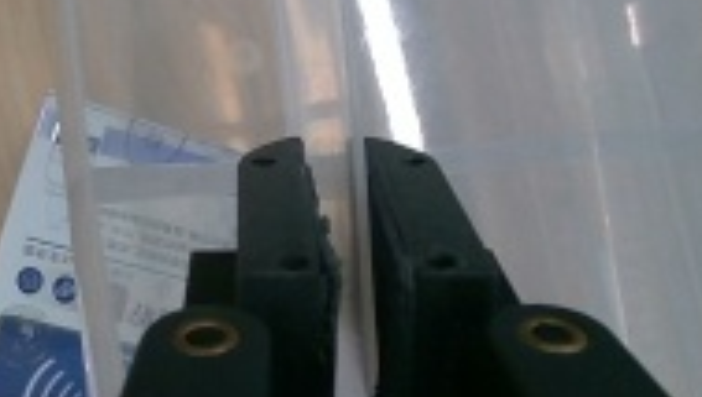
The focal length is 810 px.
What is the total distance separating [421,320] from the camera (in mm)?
79

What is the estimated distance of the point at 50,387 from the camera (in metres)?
0.22

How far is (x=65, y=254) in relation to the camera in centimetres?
22.6

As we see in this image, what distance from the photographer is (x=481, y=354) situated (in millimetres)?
76

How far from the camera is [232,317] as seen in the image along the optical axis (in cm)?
7.4

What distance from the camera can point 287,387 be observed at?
79 millimetres

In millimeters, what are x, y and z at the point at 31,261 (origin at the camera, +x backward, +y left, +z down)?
(-222, 91, 18)

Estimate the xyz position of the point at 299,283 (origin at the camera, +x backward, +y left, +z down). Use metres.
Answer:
(-0.078, 0.005, 0.008)

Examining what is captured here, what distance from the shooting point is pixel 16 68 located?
0.27 metres

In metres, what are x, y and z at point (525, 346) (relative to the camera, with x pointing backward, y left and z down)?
(-0.073, -0.015, 0.013)

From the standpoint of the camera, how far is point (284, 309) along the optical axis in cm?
7.8

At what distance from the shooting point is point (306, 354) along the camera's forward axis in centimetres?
7.9
